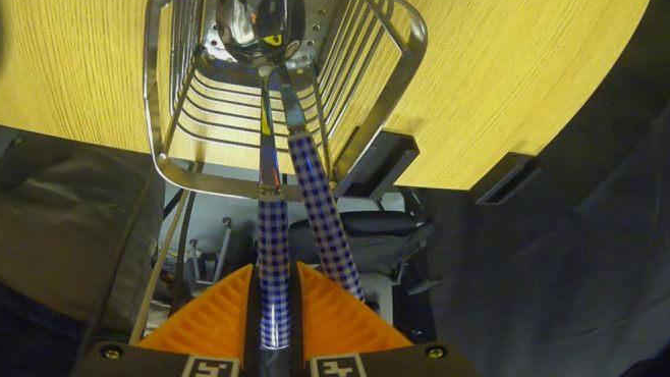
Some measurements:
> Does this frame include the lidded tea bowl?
no
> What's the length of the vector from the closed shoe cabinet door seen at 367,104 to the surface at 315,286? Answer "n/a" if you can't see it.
n/a
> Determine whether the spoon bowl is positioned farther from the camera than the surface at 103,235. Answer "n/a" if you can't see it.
no
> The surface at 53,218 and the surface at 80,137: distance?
approx. 6.9 inches
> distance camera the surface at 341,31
approx. 7.4 inches
